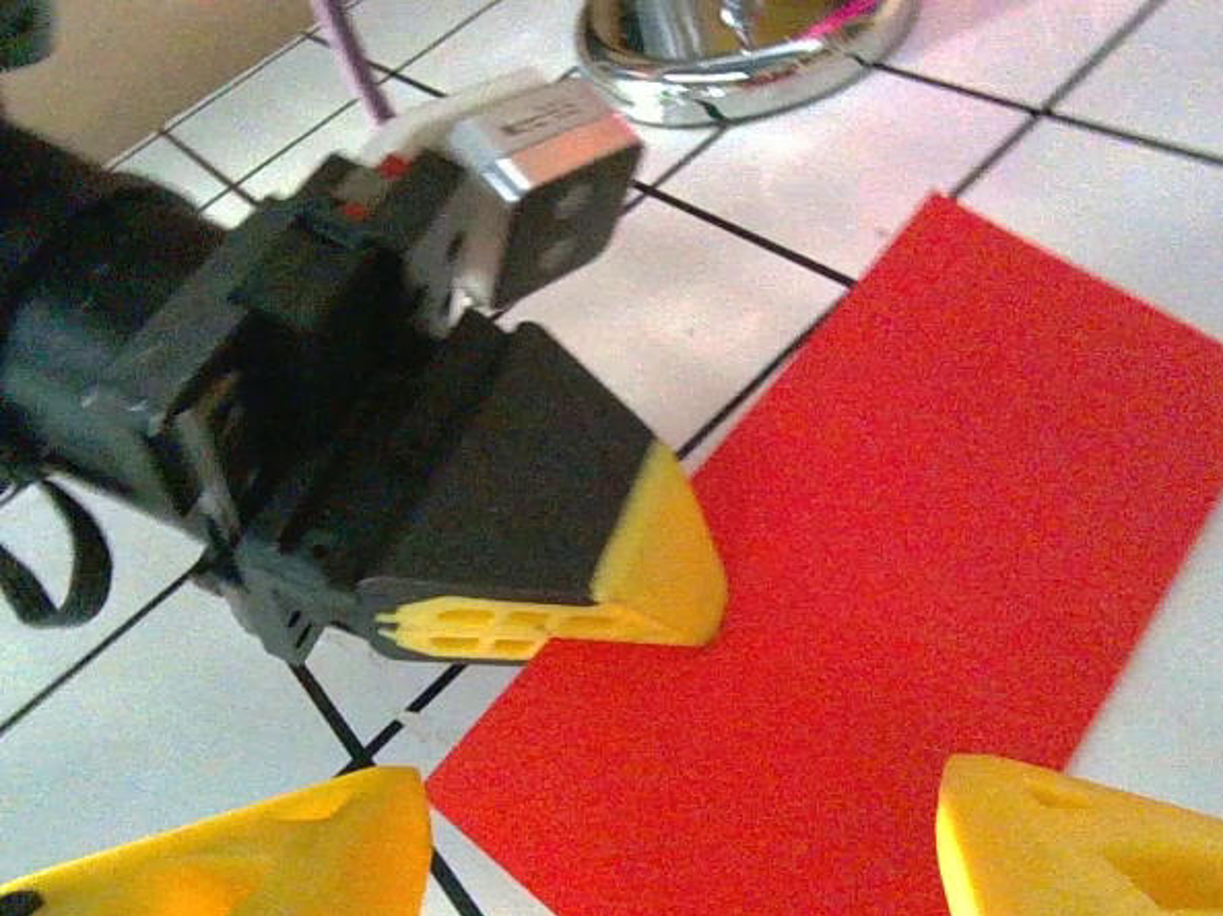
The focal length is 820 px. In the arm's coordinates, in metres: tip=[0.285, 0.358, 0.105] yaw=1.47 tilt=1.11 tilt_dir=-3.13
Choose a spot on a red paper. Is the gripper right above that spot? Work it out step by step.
Red paper: at (955, 510)
Spot straight below the gripper: (763, 909)
Error right in the image ≈ 0.049 m
Error up in the image ≈ 0.078 m
Image right, in the arm's axes = (cos(yaw), sin(yaw)) = (cos(1.47), sin(1.47)) = (0.101, 0.995)
Image up, in the arm's axes = (-sin(yaw), cos(yaw)) = (-0.995, 0.101)
Move = error right × image right + error up × image up = 0.049 × (0.101, 0.995) + 0.078 × (-0.995, 0.101) = (-0.073, 0.057) m
Goal = tip + move = (0.285, 0.358) + (-0.073, 0.057) = (0.212, 0.415) m
Distance to move = √((-0.073)² + 0.057²) = 0.093 m
Lined up (within 0.02 m)? 0.093 ≥ 0.02, so no
